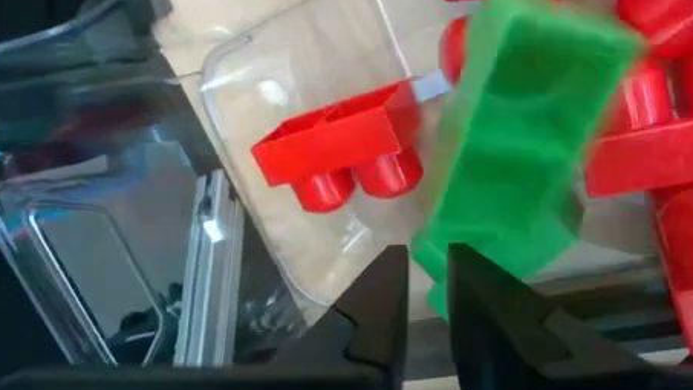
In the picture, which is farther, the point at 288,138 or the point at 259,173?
the point at 259,173

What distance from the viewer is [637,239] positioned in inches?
7.47

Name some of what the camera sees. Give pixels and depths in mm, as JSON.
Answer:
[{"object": "green block", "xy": [520, 127], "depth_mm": 135}]

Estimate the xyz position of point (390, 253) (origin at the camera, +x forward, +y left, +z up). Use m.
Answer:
(0.099, -0.009, -0.012)

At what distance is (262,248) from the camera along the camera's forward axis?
0.886 feet

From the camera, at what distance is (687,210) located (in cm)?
13.4

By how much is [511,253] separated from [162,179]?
0.20 meters

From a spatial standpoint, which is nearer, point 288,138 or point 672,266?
point 672,266

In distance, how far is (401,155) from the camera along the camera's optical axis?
0.19m

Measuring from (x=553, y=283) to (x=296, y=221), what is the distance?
12.8cm

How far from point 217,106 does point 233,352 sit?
12.0 centimetres

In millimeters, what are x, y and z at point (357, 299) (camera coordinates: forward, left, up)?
(77, -2, -16)

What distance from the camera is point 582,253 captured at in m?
0.20

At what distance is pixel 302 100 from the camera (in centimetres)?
23.0

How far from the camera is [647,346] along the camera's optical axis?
168 mm

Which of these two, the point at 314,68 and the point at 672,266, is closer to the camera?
the point at 672,266

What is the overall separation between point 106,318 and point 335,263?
106 mm

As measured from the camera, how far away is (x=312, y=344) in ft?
0.21
